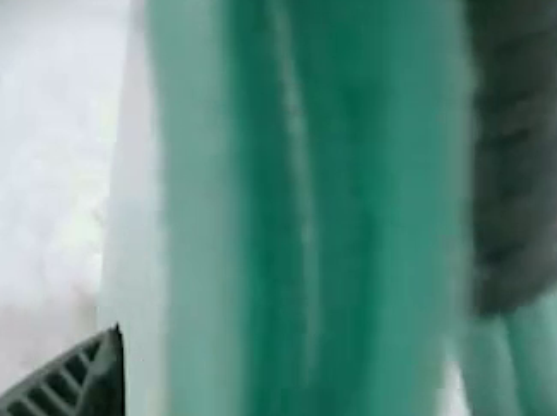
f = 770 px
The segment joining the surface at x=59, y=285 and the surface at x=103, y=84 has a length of 117 mm.
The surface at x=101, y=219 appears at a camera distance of 297 mm.
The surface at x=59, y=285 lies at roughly 276 mm from the camera.
